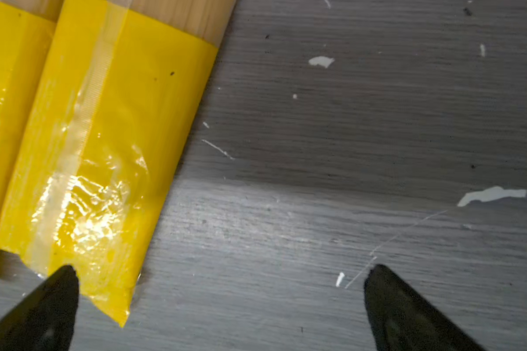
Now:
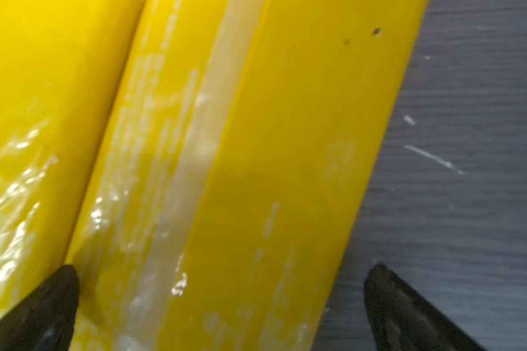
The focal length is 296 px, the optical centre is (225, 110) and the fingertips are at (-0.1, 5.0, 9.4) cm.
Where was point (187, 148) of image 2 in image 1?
[69, 134]
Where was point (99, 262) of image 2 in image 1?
[22, 196]
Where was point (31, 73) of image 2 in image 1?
out of view
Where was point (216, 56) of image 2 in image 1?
[85, 83]
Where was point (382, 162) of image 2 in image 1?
[188, 148]
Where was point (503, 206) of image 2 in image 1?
[253, 180]
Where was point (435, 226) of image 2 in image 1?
[215, 188]
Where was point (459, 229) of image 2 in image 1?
[227, 191]
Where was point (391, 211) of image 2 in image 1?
[191, 177]
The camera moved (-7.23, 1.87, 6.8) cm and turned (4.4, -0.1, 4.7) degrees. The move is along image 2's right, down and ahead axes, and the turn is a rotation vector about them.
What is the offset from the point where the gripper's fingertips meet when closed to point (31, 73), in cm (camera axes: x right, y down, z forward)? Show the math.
Match in image 1: out of view, so can't triangulate
Depth by eye ≈ 8.8 cm
Right of the camera = (x - centre x) × depth / focal length = (31 - 225) × 8.8 / 296 = -5.8 cm
Down from the camera = (y - centre y) × depth / focal length = (73 - 110) × 8.8 / 296 = -1.1 cm
Offset = (right, down, depth) - fingertips = (-5.8, -1.1, 8.8) - (-0.1, 5.0, 9.4) = (-5.7, -6.1, -0.6) cm
Would closing now pinch that exact spot? no
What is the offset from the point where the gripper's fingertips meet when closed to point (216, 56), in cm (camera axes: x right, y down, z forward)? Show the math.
Match in image 1: (85, 83)
Lens distortion: small
Without the rotation = (85, 83) rotated by (-4.4, 0.1, -4.7) degrees = (85, 117)
Disparity in x = 85 - 216 = -131 px
Pixels from centre = 85 - 225 = -140 px
Depth = (focal length × move right - pixels from centre × move ahead) / disparity = (296 × (-7.23) - (-140) × 6.8) / (-131) = (-2140.08 - (-952)) / (-131) = -1188.08 / (-131) = 9.1 cm
Right of the camera ≈ -0.3 cm
Down from the camera ≈ -1.5 cm
Offset = (right, down, depth) - fingertips = (-0.3, -1.5, 9.1) - (-0.1, 5.0, 9.4) = (-0.2, -6.5, -0.3) cm
Would closing now pinch that exact spot? no
